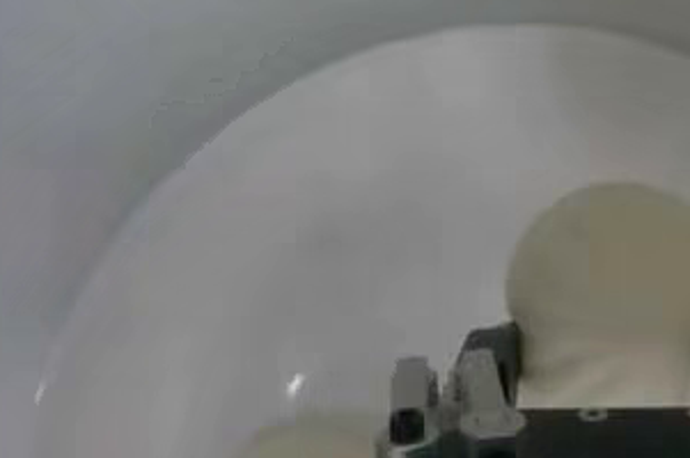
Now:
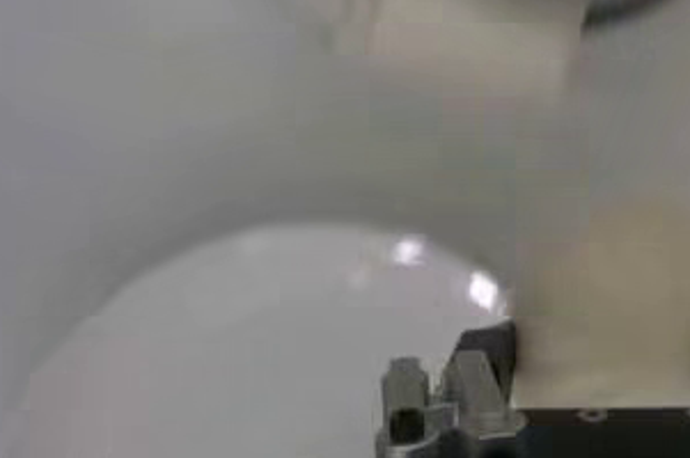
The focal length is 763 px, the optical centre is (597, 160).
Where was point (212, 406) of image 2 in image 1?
[363, 341]
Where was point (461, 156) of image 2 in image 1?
out of view
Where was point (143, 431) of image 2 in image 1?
[268, 385]
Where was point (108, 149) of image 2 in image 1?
out of view
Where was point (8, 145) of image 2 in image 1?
out of view
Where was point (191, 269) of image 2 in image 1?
[296, 128]
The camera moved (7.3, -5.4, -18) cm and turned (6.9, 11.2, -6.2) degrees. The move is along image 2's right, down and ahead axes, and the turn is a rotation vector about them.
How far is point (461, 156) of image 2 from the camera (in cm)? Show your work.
In image 1: out of view, so can't triangulate
Depth by eye ≈ 49.5 cm
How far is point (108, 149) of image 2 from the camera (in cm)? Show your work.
In image 1: out of view, so can't triangulate
Depth by eye ≈ 41.0 cm
